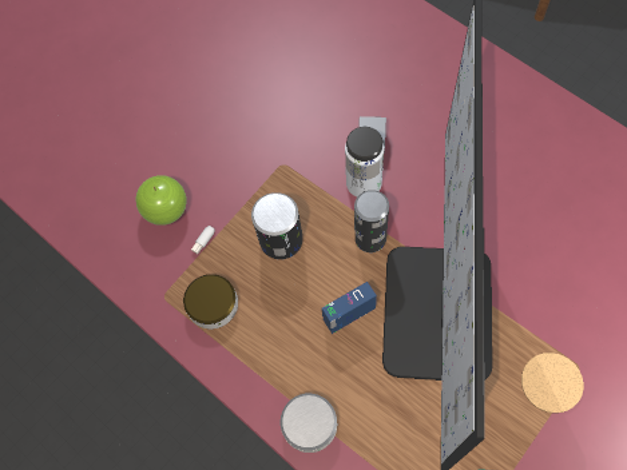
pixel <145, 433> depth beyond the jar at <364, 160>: 0.60 m
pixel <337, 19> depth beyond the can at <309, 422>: 0.34 m
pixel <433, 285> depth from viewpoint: 1.19 m
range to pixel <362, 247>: 1.21 m
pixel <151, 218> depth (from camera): 1.22 m
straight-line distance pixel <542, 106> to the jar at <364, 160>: 0.39 m
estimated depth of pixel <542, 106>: 1.32 m
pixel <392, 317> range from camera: 1.17 m
